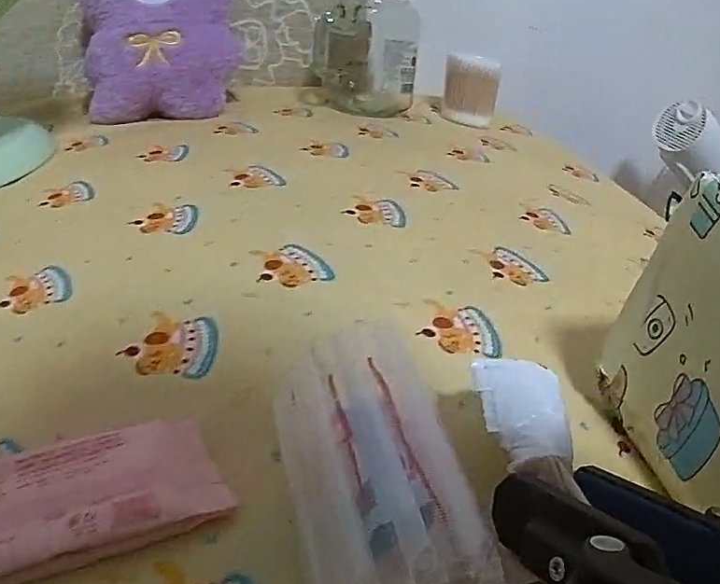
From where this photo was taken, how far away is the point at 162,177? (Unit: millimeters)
347
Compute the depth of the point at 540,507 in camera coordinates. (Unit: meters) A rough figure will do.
0.12
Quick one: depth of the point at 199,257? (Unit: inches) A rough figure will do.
10
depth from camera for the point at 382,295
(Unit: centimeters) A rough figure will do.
25
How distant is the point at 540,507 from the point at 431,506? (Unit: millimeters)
26
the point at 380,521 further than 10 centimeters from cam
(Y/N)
Y.
